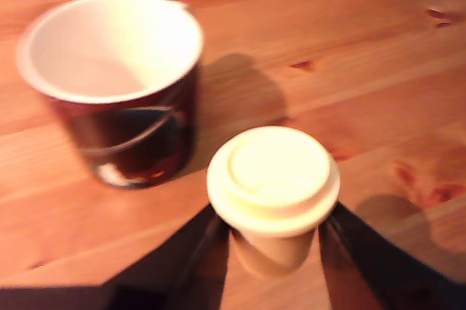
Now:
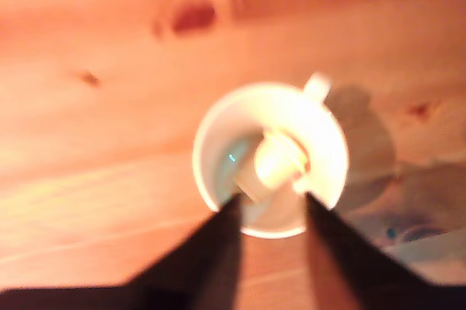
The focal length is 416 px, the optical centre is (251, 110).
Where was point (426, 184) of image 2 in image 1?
[322, 119]
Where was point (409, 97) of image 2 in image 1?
[292, 56]
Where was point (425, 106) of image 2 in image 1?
[308, 61]
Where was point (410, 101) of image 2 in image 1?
[293, 59]
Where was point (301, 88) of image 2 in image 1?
hidden
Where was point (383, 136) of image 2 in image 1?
[271, 87]
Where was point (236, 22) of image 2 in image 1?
hidden
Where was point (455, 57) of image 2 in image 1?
[329, 25]
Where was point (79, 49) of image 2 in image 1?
out of view
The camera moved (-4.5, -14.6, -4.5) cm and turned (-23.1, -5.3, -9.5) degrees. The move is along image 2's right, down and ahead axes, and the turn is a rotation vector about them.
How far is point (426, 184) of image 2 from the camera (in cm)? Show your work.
Same point in image 1: (322, 119)
Lens distortion: small
Without the rotation = (322, 119) rotated by (23.1, 5.3, 9.5) degrees = (381, -41)
Parallax in y = -41 − 184 = -225 px
Pixels from centre = -41 − 110 = -151 px
Depth = (focal length × move down − pixels from centre × move ahead) ÷ parallax = (416 × (-14.6) − (-151) × (-4.5)) ÷ (-225) = (-6073.6 − 679.5) ÷ (-225) = -6753.1 ÷ (-225) = 30.0 cm
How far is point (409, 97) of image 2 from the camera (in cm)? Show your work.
Same point in image 1: (292, 56)
Lens distortion: small
Without the rotation = (292, 56) rotated by (23.1, 5.3, 9.5) degrees = (366, -124)
Parallax in y = -124 − 97 = -221 px
Pixels from centre = -124 − 110 = -234 px
Depth = (focal length × move down − pixels from centre × move ahead) ÷ parallax = (416 × (-14.6) − (-234) × (-4.5)) ÷ (-221) = (-6073.6 − 1053) ÷ (-221) = -7126.6 ÷ (-221) = 32.2 cm
